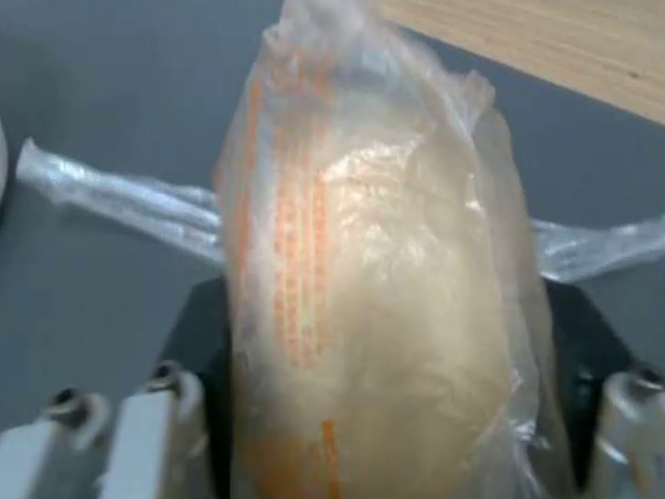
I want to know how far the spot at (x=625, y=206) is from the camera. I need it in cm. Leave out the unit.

14.7

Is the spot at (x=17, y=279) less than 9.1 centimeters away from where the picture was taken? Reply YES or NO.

NO.

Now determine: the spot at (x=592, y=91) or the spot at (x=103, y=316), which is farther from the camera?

spot at (x=592, y=91)

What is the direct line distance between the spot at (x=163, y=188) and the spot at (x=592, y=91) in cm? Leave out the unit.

17.7

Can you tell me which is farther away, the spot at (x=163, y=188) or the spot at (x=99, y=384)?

spot at (x=163, y=188)

